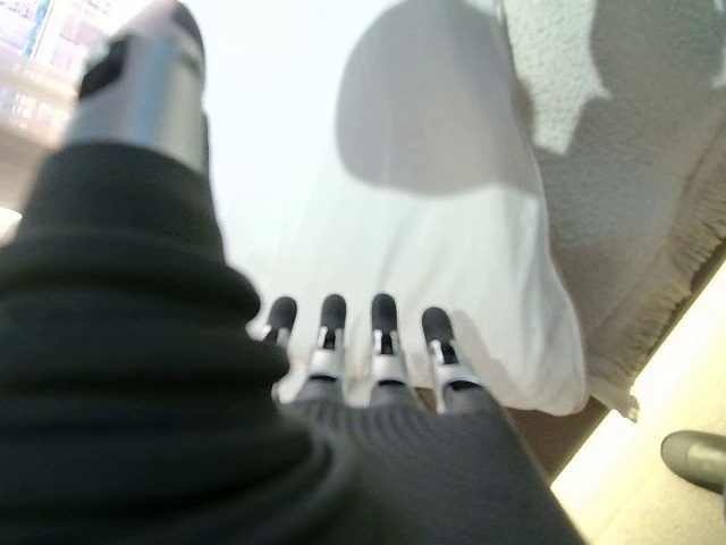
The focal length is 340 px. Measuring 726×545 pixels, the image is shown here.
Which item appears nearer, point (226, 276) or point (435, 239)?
point (226, 276)

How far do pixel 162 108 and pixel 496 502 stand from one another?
0.10 metres

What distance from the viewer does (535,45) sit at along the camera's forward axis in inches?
9.57

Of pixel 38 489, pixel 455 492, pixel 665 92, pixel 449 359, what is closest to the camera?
pixel 38 489

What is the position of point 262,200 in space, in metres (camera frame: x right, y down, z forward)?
(-0.066, -0.081, 0.338)

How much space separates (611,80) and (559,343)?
204 mm

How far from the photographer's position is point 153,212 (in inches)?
2.36

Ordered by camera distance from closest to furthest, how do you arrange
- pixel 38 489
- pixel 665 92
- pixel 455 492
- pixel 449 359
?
pixel 38 489, pixel 455 492, pixel 449 359, pixel 665 92

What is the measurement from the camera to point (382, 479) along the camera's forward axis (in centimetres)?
6.5

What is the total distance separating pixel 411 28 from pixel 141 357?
1.001ft

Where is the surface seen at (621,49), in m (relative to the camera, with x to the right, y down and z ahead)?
(0.220, -0.175, 0.240)

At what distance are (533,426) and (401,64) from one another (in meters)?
0.37

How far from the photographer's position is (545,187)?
0.26 meters

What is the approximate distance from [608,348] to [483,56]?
273 mm

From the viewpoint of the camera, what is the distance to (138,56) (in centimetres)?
6.9

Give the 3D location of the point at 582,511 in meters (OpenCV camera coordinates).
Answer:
(0.354, 0.318, 0.458)

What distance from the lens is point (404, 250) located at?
0.879 feet

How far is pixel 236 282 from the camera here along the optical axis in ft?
0.22

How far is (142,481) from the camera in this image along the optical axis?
0.05 m

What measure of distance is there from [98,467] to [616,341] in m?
0.39

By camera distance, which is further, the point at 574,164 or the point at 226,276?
the point at 574,164

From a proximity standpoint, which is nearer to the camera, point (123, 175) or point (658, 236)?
point (123, 175)

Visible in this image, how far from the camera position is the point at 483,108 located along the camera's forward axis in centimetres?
24.0
